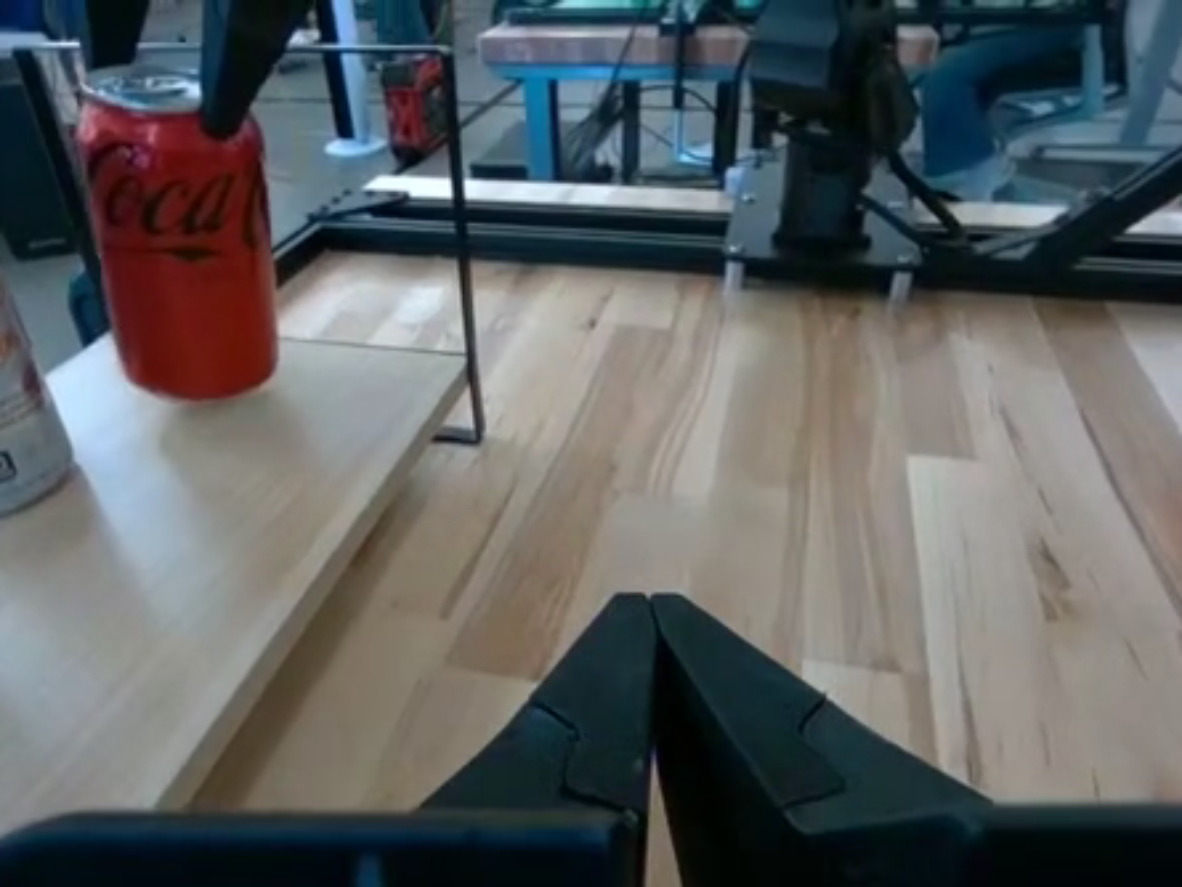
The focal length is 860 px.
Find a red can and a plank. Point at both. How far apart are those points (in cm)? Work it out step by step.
Red can: pixel (176, 184), depth ≈ 30.4 cm
Plank: pixel (118, 606), depth ≈ 27.6 cm
Offset in the image plane ≈ 14.6 cm
Depth offset = 30.4 − 27.6 = 2.8 cm
Distance = √(offset in the image plane² + depth offset²) = √(14.6² + 2.8²) = 14.9 cm
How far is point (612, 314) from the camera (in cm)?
54.8
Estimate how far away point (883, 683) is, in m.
0.297
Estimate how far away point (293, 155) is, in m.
3.987
